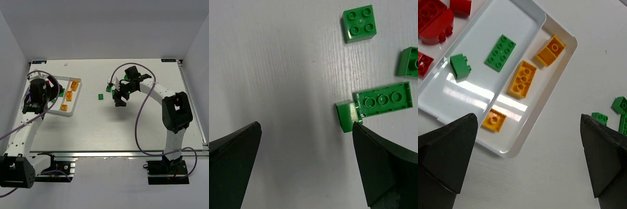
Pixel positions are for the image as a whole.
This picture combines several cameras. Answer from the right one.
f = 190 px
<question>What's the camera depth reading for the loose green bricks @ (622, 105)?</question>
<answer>44.4 cm</answer>
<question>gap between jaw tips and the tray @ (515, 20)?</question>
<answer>27.8 cm</answer>
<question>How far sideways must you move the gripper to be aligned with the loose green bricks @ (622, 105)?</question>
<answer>right: 21.4 cm</answer>
